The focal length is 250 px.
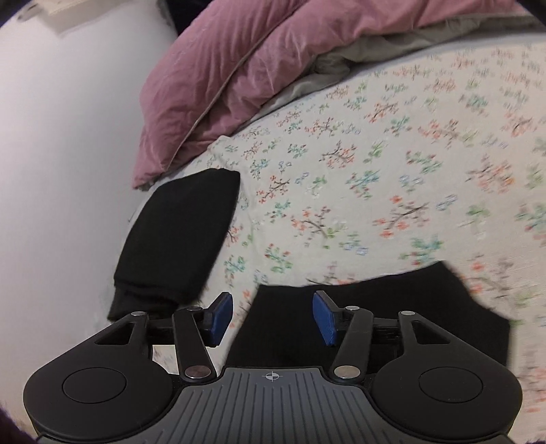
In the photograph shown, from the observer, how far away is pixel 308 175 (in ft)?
1.198

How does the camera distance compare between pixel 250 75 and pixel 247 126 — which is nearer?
pixel 250 75

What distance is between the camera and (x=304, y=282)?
0.278 metres

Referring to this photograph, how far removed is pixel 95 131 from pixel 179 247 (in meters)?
1.203

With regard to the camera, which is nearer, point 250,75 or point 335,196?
point 335,196

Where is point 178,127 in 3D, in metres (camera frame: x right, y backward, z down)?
(-0.262, -0.620, -0.301)

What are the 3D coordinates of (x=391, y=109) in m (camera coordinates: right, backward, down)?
(0.180, -0.326, -0.195)

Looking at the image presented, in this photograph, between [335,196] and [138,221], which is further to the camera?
[138,221]

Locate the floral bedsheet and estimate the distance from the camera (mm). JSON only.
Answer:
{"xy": [358, 164], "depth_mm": 317}

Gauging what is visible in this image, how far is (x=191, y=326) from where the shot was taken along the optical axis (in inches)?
3.20

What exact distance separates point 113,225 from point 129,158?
379 mm

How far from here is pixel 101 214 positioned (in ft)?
3.462

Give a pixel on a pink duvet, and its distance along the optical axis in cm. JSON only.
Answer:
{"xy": [273, 58], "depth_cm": 46.0}

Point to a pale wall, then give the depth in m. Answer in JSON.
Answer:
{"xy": [61, 170], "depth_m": 0.907}

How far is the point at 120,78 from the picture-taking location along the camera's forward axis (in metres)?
1.166

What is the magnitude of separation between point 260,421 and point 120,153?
4.824ft

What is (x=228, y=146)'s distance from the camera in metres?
0.579

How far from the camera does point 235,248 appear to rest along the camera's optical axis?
38.3cm

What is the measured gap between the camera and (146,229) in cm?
44.2

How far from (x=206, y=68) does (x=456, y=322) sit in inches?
26.48
